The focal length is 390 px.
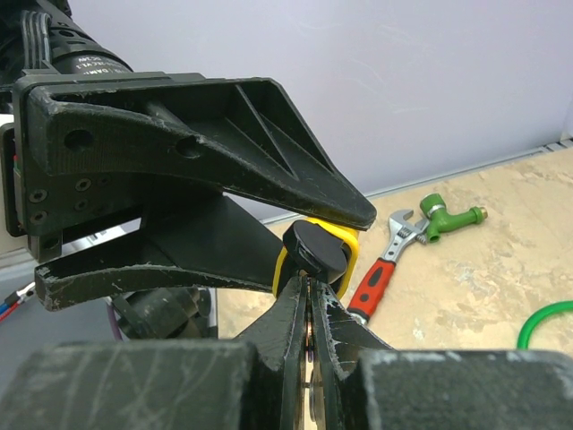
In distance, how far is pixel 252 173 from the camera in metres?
0.143

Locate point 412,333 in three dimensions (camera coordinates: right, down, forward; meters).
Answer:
(0.160, 0.151, 0.481)

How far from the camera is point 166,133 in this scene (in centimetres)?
12.8

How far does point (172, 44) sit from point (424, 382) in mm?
627

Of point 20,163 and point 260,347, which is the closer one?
point 260,347

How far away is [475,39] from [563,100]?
0.841 ft

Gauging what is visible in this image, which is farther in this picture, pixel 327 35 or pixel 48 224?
pixel 327 35

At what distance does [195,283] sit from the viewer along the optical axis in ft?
0.586

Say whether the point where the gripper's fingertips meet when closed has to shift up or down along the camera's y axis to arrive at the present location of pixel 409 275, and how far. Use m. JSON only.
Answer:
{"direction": "down", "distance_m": 0.060}

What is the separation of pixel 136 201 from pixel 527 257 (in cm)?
55.1

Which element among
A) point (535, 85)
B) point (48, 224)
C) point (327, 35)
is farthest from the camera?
point (535, 85)

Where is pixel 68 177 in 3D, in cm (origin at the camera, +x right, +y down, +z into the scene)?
(-7.5, -1.3, 14.0)

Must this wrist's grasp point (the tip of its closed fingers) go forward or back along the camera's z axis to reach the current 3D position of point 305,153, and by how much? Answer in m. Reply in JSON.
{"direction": "forward", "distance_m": 0.025}

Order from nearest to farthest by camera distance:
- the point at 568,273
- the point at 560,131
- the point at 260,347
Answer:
the point at 260,347 < the point at 568,273 < the point at 560,131

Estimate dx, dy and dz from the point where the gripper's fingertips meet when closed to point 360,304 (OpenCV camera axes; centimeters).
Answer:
(9.1, 9.2, 36.8)

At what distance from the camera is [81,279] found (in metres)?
0.157

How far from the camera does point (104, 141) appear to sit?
4.72 inches

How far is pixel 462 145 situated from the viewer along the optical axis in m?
0.751

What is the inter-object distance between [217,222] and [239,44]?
1.530 feet

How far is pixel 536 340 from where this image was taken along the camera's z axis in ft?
1.428

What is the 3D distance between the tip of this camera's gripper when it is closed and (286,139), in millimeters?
68

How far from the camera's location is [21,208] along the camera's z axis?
5.36 inches

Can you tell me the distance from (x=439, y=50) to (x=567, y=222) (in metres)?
0.344

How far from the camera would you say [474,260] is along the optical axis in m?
0.549

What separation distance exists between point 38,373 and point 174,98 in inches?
4.87

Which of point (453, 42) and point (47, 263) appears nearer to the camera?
point (47, 263)

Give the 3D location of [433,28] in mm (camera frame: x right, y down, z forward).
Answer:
(238, -301, 610)
